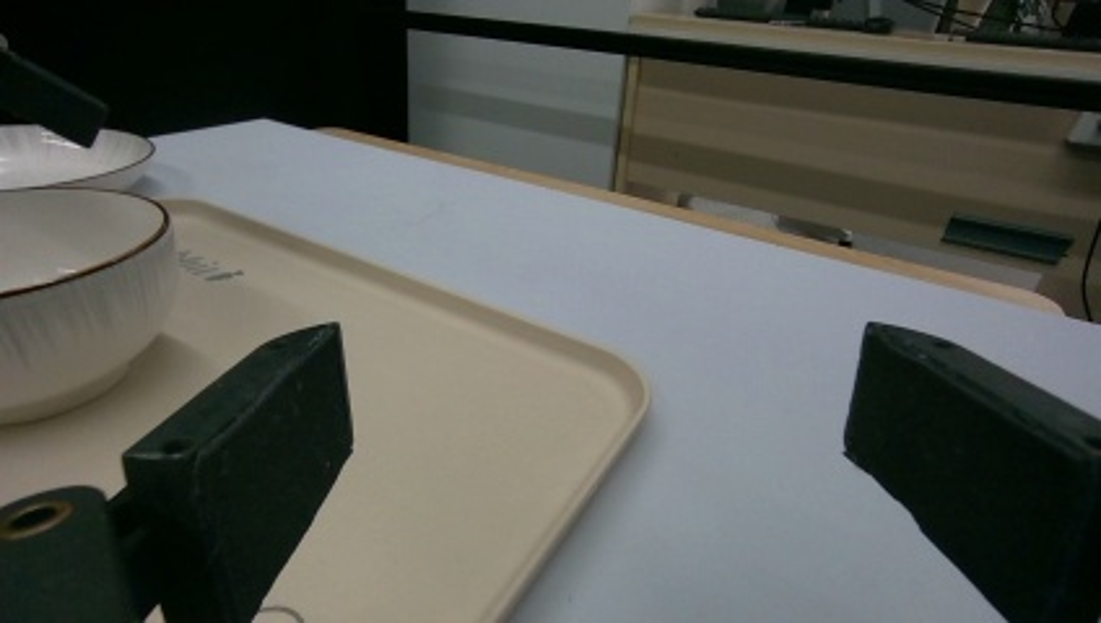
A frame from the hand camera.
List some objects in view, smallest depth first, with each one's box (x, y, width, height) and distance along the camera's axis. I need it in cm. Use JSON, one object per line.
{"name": "white bowl", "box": [0, 189, 179, 234], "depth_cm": 19.0}
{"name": "beige tray", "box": [0, 202, 649, 421], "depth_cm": 22.4}

